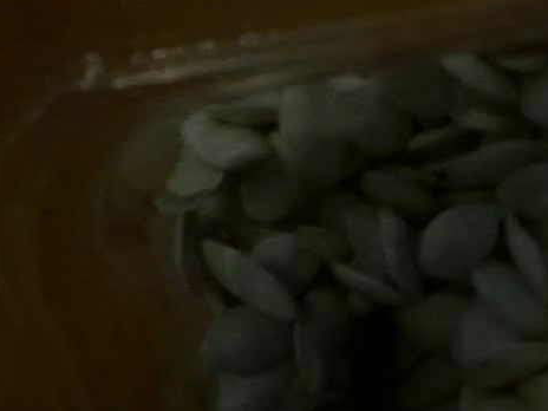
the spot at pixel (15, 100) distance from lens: 18.2 cm.
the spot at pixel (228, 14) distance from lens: 17.0 cm.
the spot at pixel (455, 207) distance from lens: 15.1 cm.
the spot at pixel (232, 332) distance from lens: 15.8 cm.
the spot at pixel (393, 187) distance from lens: 15.1 cm.
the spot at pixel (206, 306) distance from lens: 15.9 cm.
